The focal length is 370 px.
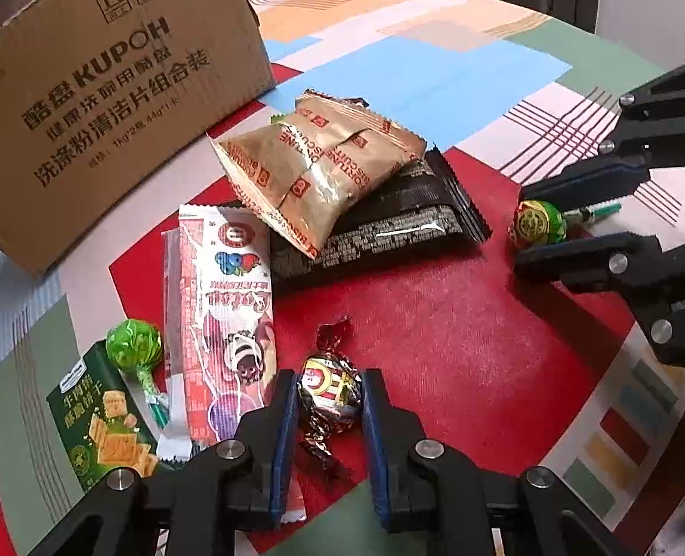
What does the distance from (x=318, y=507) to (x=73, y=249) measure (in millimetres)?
227

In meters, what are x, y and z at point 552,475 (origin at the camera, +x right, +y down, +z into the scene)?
(0.047, 0.043, 0.063)

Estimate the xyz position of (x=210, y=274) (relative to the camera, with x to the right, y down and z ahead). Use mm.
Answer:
(-48, -2, 128)

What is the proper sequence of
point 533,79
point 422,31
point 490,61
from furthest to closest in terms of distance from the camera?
point 422,31 → point 490,61 → point 533,79

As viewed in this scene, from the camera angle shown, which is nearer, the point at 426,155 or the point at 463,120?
the point at 426,155

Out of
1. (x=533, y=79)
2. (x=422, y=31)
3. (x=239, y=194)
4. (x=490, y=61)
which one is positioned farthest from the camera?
(x=422, y=31)

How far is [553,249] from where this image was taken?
11.6cm

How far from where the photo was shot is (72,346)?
0.527ft

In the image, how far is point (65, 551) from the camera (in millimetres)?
38

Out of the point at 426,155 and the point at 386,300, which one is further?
the point at 426,155

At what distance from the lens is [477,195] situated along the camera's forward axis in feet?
0.543

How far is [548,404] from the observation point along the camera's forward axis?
4.34 inches

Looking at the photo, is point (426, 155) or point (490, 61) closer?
point (426, 155)

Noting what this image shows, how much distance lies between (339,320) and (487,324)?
5.7 centimetres

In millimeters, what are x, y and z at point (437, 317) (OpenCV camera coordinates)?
(36, 15, 136)

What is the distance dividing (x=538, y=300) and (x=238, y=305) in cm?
11.6

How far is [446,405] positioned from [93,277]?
0.202 meters

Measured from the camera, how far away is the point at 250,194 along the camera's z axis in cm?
13.0

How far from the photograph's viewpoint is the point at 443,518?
55 mm

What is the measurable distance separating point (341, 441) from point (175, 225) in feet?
0.487

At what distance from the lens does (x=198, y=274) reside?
0.415 feet

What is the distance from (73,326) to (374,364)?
0.560 ft

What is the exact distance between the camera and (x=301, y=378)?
0.375ft
